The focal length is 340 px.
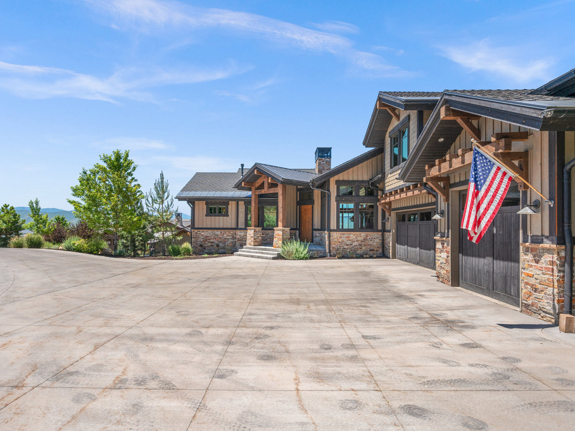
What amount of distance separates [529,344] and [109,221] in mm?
20789

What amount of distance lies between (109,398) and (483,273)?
8395 millimetres

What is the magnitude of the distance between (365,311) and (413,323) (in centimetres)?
113

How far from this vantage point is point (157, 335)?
5611 millimetres

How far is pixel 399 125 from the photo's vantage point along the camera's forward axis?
14836 mm

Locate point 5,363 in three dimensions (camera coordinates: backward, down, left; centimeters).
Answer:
(-444, 199, 379)

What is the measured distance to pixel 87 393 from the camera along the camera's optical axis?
3676 millimetres

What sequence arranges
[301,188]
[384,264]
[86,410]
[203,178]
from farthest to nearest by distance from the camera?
1. [203,178]
2. [301,188]
3. [384,264]
4. [86,410]

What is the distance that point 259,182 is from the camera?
20887 mm

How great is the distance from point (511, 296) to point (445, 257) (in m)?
2.88

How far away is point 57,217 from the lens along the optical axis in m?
27.2

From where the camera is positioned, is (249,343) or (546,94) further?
(546,94)

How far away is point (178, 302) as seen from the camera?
803cm

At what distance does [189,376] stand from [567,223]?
6.58m

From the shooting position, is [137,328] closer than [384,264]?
Yes

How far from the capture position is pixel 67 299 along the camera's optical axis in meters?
8.20

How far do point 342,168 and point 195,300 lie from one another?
12.0m

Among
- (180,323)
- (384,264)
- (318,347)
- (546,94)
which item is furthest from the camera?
(384,264)

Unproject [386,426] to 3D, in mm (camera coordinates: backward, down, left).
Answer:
(-3133, 1952, -912)

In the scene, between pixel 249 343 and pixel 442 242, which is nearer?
pixel 249 343

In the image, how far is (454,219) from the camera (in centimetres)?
977

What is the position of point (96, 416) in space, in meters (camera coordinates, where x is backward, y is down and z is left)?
(-3.26, 1.97, 1.87)

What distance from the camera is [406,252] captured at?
15212 mm
